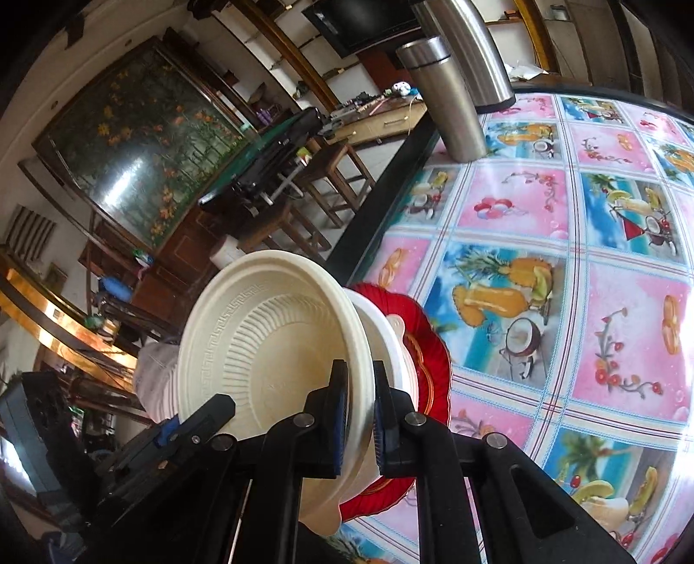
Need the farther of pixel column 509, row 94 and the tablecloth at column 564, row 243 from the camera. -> pixel column 509, row 94
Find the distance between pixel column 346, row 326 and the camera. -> about 11.3 centimetres
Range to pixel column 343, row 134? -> about 220.5 centimetres
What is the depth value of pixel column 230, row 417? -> about 14.7 centimetres
